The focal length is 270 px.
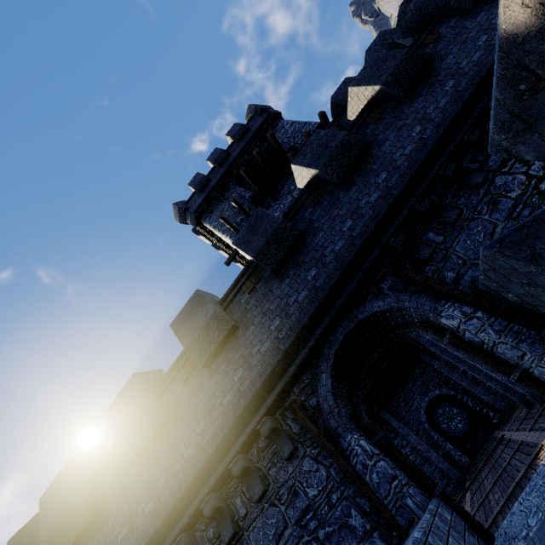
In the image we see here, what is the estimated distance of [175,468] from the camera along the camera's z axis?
6336 millimetres

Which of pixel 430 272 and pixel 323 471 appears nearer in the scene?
pixel 323 471

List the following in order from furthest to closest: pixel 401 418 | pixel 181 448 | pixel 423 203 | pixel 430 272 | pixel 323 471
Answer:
pixel 401 418, pixel 181 448, pixel 423 203, pixel 430 272, pixel 323 471

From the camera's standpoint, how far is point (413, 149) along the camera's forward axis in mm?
6688

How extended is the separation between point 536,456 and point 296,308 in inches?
236

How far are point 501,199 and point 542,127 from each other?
459cm

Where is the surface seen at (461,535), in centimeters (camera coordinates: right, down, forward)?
(263, 366, 379)

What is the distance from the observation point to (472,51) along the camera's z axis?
23.1 feet

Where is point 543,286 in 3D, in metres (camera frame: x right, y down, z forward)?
(3.45, 0.18, 3.47)

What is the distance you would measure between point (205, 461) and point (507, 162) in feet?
30.1

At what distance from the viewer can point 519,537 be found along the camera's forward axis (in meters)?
3.94

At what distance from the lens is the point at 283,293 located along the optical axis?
6891 millimetres

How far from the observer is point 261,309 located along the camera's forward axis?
7.04 m

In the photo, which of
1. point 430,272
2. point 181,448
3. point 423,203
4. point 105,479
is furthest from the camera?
point 105,479

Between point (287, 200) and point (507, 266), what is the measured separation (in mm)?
13383

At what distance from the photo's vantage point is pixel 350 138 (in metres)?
7.41

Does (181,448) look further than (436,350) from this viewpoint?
No

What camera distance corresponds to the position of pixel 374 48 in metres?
13.3

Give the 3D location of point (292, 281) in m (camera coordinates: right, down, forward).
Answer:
(0.51, 0.23, 6.90)

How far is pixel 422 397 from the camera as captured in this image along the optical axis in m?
19.6

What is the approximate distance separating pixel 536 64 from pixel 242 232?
6806 millimetres

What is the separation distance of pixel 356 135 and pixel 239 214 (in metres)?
11.6

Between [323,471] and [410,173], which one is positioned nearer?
[323,471]
